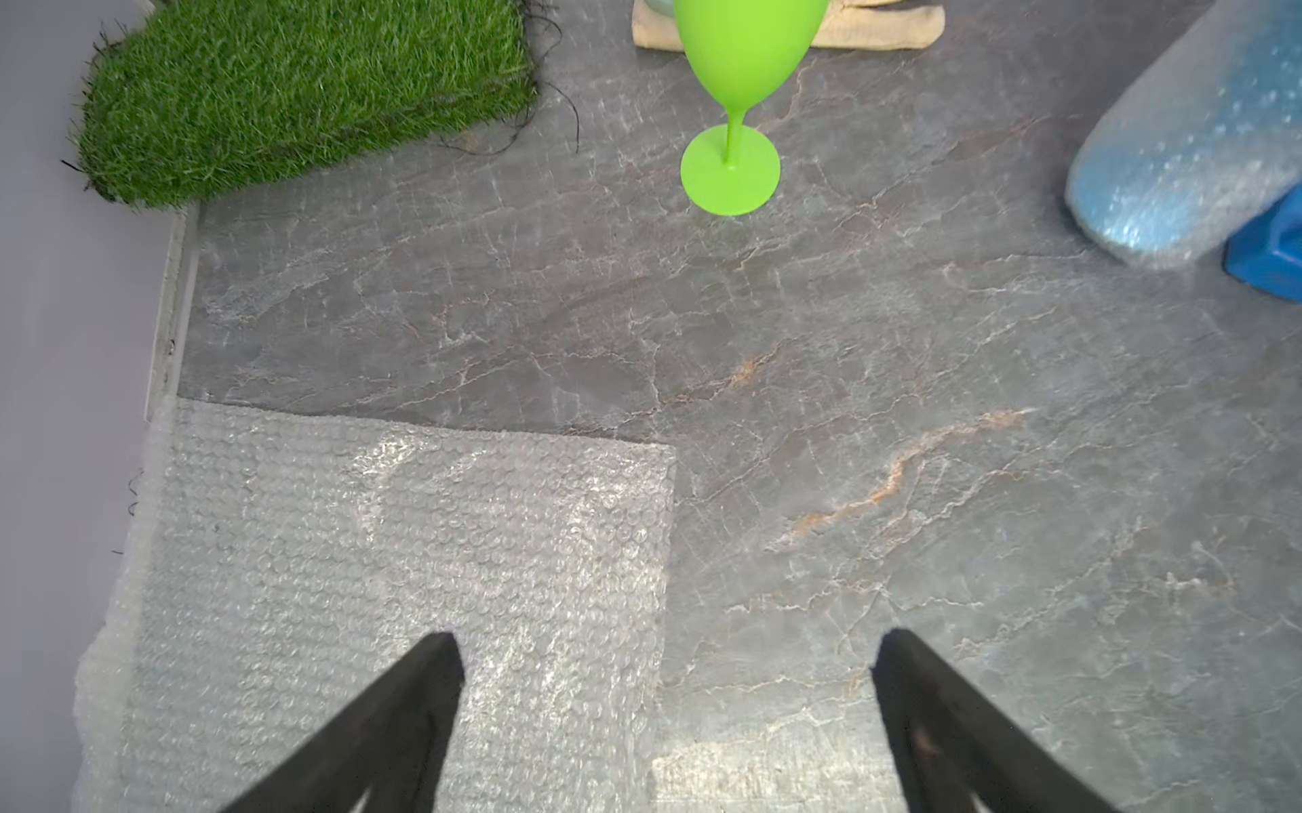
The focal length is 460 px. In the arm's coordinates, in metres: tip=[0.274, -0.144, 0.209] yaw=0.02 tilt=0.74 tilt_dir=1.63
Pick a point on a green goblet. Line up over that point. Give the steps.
Green goblet: pixel (748, 40)
Where the gripper would land: (666, 577)
Error right in the image ≈ 0.043 m
Error up in the image ≈ 0.235 m
Image right, in the arm's axes = (cos(yaw), sin(yaw)) = (cos(0.02), sin(0.02)) = (1.000, 0.020)
Image up, in the arm's axes = (-sin(yaw), cos(yaw)) = (-0.020, 1.000)
Move = error right × image right + error up × image up = 0.043 × (1.000, 0.020) + 0.235 × (-0.020, 1.000) = (0.038, 0.236) m
Target = tip + move = (0.274, -0.144) + (0.038, 0.236) = (0.312, 0.092) m
Distance to move = √(0.038² + 0.236²) = 0.239 m
Lined up to begin with (within 0.02 m)? 0.239 ≥ 0.02, so no
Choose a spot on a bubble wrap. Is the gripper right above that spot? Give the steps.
Bubble wrap: pixel (323, 537)
Where the gripper would land: (666, 577)
Error right in the image ≈ -0.231 m
Error up in the image ≈ 0.024 m
Image right, in the arm's axes = (cos(yaw), sin(yaw)) = (cos(0.02), sin(0.02)) = (1.000, 0.020)
Image up, in the arm's axes = (-sin(yaw), cos(yaw)) = (-0.020, 1.000)
Move = error right × image right + error up × image up = -0.231 × (1.000, 0.020) + 0.024 × (-0.020, 1.000) = (-0.231, 0.019) m
Target = tip + move = (0.274, -0.144) + (-0.231, 0.019) = (0.043, -0.125) m
Distance to move = √((-0.231)² + 0.019²) = 0.232 m
Lined up (within 0.02 m)? 0.232 ≥ 0.02, so no
